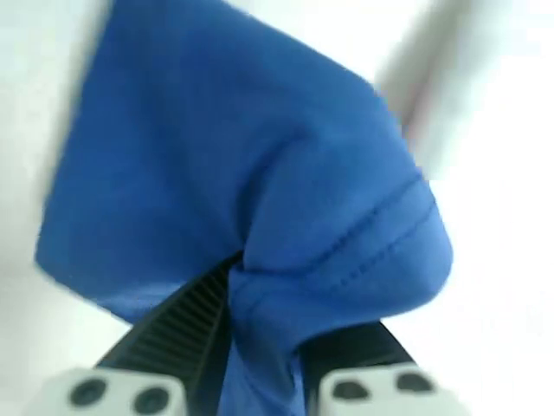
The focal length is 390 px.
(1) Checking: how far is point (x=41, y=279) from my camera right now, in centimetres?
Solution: 21.3 centimetres.
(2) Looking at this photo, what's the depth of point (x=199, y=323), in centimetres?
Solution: 9.7 centimetres.
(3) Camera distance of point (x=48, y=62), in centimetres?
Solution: 17.6 centimetres.
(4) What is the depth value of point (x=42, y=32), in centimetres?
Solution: 17.2 centimetres.
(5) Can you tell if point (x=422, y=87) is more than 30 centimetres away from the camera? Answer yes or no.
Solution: No.
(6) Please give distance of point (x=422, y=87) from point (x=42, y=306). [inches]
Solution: 9.1 inches.
